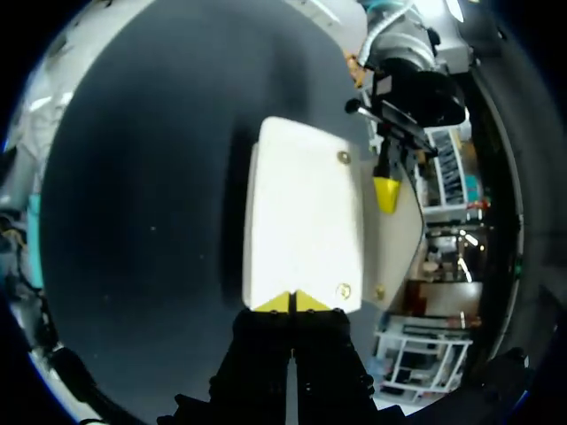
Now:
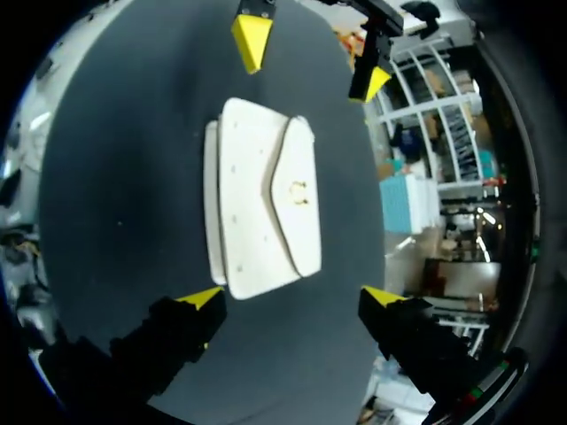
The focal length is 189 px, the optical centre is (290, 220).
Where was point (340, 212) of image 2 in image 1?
hidden
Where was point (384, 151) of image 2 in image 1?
hidden
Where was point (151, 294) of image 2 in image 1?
[180, 310]
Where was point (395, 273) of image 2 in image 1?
hidden
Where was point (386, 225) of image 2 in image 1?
hidden
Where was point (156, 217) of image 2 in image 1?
[192, 225]
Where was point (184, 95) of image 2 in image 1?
[226, 99]
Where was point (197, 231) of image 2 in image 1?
[234, 244]
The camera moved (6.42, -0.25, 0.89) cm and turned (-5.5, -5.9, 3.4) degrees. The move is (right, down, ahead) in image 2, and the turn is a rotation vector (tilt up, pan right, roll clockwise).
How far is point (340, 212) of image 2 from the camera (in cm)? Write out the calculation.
Same point in image 1: hidden, so can't triangulate
Depth ~ 35.4 cm
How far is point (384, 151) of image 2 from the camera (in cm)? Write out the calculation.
Same point in image 1: hidden, so can't triangulate
Depth ~ 229.4 cm
